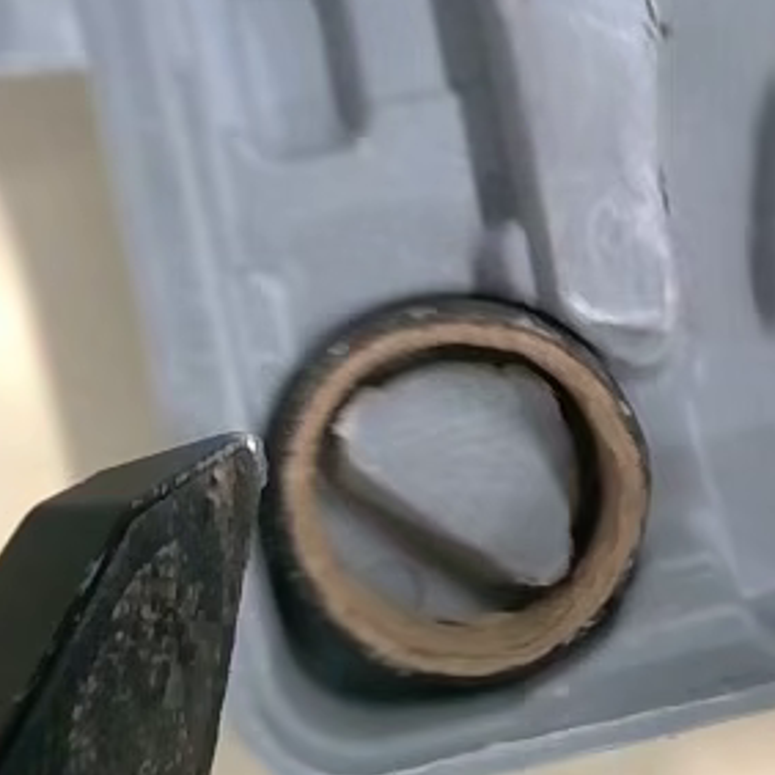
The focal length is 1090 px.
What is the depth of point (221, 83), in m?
0.118
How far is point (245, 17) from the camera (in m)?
0.119
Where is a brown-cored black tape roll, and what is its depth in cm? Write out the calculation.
Location: (369, 647)
Edges: (456, 298), (456, 691)
Apparent size = 691 - 298 = 393 px
True size ≈ 4.3 cm
Distance from the camera = focal length × true size / apparent size = 1090 × 4.3 / 393 = 11.9 cm
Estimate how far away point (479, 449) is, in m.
0.120
